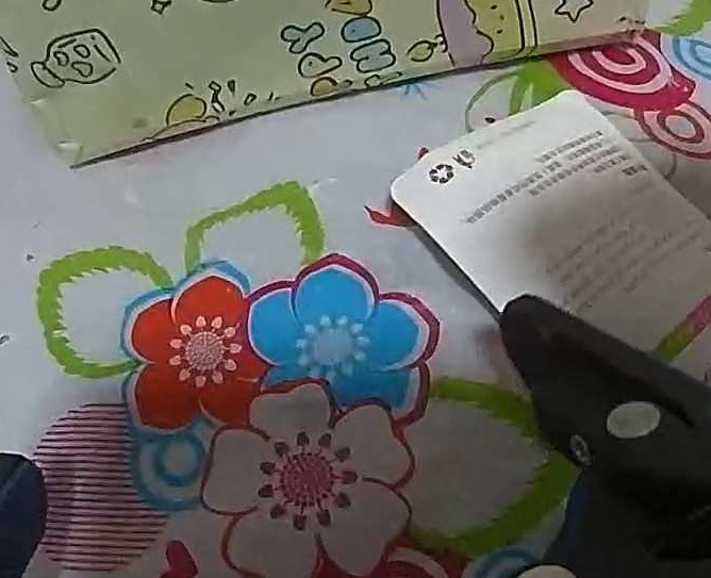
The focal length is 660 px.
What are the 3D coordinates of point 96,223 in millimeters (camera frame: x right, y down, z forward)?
(-70, -18, 168)

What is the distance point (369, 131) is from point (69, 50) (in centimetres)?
8.5

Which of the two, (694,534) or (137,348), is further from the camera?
(137,348)

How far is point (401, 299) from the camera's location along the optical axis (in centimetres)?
14.7

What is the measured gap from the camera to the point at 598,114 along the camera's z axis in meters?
0.170

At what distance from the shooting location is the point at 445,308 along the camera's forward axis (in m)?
0.145

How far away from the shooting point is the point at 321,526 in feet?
0.386

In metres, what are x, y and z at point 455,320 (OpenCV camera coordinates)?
(0.022, 0.007, 0.143)

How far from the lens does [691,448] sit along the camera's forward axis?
66 mm

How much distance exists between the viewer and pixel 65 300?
15.3cm

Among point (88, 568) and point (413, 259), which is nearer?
point (88, 568)

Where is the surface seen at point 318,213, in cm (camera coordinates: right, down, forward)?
(-0.9, -1.9, 16.4)

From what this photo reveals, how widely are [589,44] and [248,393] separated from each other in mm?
158

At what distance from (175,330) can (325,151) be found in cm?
6.6

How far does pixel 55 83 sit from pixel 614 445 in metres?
0.154

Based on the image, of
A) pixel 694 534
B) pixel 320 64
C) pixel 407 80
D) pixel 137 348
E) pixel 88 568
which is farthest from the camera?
pixel 407 80

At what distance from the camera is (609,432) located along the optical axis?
0.246 ft

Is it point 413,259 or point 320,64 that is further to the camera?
point 320,64

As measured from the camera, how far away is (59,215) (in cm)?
17.1

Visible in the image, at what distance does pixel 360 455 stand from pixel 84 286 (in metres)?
0.082

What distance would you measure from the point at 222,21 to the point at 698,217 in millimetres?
129

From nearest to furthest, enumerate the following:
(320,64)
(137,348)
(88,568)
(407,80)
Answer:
(88,568), (137,348), (320,64), (407,80)

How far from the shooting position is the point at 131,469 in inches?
4.97
